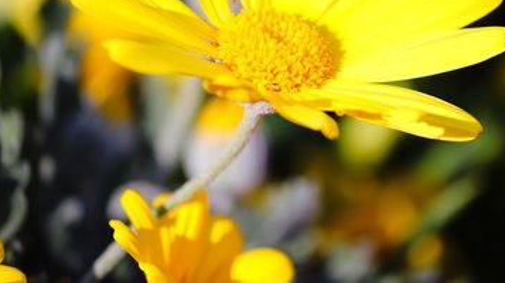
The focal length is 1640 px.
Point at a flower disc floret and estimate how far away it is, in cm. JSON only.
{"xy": [276, 51], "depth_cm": 18.9}
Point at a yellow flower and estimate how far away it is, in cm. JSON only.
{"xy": [299, 6], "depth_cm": 20.0}
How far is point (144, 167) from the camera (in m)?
0.245
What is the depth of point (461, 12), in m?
0.191
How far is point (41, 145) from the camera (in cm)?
22.4
